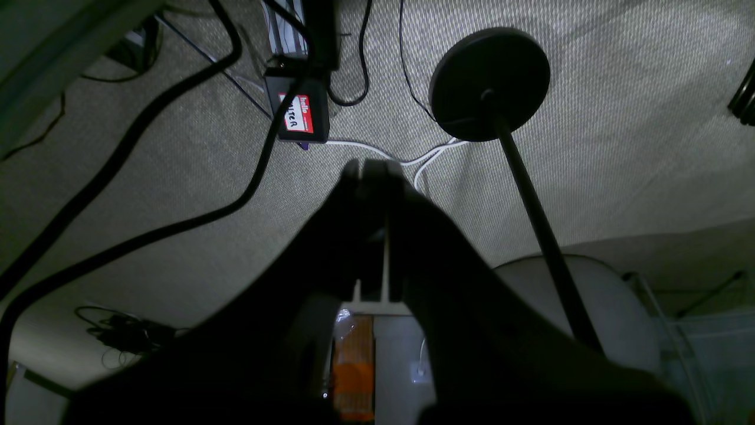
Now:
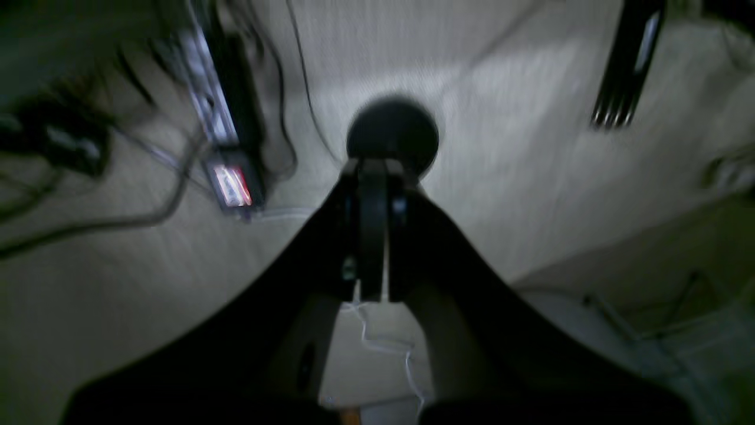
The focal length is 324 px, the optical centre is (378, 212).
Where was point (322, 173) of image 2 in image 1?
[395, 109]
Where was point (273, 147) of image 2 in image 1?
[345, 70]
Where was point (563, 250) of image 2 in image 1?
[627, 230]
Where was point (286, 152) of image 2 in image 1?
[359, 78]
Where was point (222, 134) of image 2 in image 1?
[289, 45]
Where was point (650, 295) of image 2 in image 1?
[692, 284]
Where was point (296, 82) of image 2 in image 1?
out of view
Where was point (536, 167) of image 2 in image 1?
[644, 143]
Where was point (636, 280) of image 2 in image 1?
[687, 269]
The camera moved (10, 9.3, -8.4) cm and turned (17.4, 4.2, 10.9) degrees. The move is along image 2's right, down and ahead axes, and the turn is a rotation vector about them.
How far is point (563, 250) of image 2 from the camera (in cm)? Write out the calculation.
In image 1: (627, 230)
Lens distortion: small
Corrected for the turn = (627, 230) rotated by (-17.4, -4.2, -10.9) degrees = (609, 283)
Parallax in x = 609 - 563 = 46 px
Pixels from centre = 609 - 378 = 231 px
Depth = (focal length × move right - pixels from centre × move ahead) / parallax = (324 × 10 - 231 × (-8.4)) / 46 = (3240 - (-1940.4)) / 46 = 5180.4 / 46 = 112.6 cm
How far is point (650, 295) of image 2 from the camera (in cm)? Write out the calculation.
In image 1: (692, 284)
Lens distortion: small
Corrected for the turn = (692, 284) rotated by (-17.4, -4.2, -10.9) degrees = (691, 325)
Parallax in x = 691 - 650 = 41 px
Pixels from centre = 691 - 378 = 313 px
Depth = (focal length × move right - pixels from centre × move ahead) / parallax = (324 × 10 - 313 × (-8.4)) / 41 = (3240 - (-2629.2)) / 41 = 5869.2 / 41 = 143.2 cm
